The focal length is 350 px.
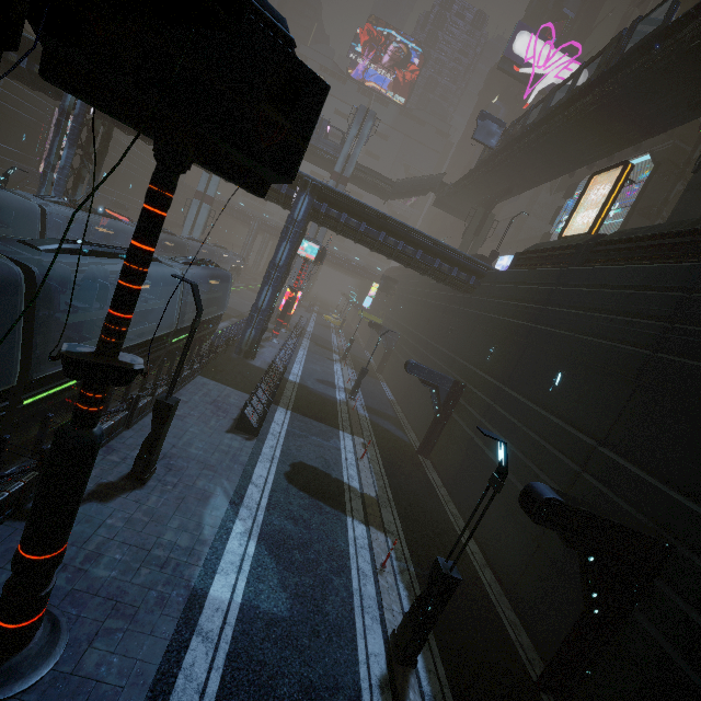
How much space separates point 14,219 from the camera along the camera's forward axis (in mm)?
15266

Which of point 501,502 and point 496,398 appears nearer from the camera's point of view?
point 501,502

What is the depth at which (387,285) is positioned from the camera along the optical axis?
47.5 metres

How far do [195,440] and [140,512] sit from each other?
12.6 feet

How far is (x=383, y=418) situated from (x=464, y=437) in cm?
723

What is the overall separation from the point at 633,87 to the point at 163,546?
29.3 meters

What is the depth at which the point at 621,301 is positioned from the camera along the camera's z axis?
1206cm

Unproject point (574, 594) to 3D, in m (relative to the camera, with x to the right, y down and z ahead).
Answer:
(6.28, 6.83, 9.82)

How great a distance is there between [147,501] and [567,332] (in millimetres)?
15528

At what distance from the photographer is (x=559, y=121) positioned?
24.4 meters

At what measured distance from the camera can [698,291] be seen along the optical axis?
9969mm

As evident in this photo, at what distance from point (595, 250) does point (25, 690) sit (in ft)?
66.9

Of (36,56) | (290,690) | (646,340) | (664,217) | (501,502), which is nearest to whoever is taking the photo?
(290,690)

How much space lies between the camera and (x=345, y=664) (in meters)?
7.38

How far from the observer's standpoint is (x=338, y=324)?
5675cm

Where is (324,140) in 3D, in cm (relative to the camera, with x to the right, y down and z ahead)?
(-318, -2588, 4325)

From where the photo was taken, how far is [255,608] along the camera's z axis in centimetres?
768

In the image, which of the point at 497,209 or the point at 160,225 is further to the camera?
the point at 497,209

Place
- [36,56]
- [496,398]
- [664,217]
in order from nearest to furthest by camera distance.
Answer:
[496,398], [36,56], [664,217]

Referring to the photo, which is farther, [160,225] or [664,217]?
[664,217]

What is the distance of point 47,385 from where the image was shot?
9.05 meters

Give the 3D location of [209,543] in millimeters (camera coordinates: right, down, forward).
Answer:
(-3504, 4813, 8727)

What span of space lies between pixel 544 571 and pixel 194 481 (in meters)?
11.2
